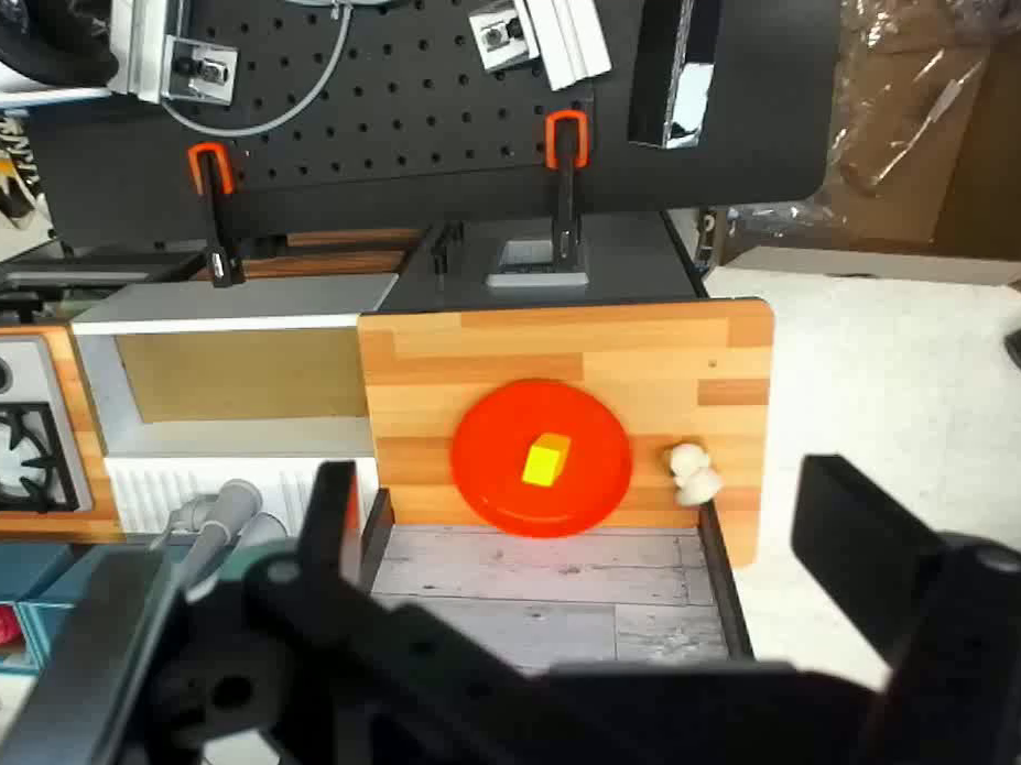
Query: Is a yellow block visible?
Result: Yep
Query: I need the width of the red plate. [cm]
Result: 18.8
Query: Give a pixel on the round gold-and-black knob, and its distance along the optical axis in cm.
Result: Not in view
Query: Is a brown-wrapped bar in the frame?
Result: Nope
